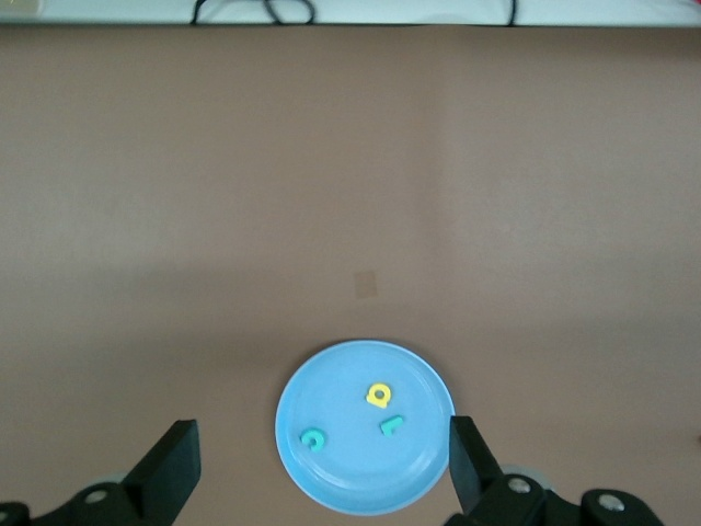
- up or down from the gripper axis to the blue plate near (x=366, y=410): Down
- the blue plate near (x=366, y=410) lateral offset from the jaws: Right: 24 millimeters
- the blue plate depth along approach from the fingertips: 307 millimeters
